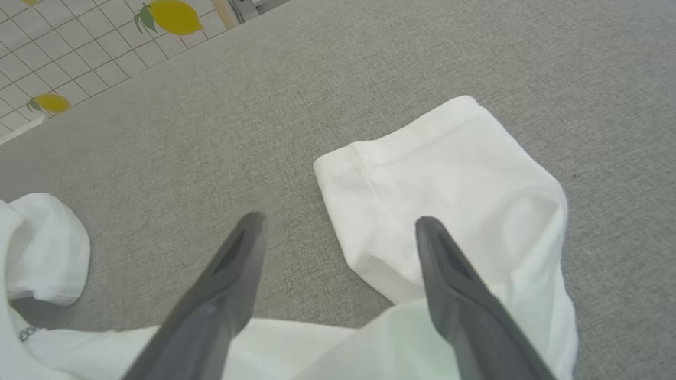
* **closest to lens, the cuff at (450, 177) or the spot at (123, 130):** cuff at (450, 177)
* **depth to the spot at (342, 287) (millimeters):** 165
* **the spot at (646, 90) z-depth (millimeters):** 195
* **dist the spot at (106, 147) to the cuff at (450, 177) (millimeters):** 240
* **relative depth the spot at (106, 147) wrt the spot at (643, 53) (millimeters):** 58
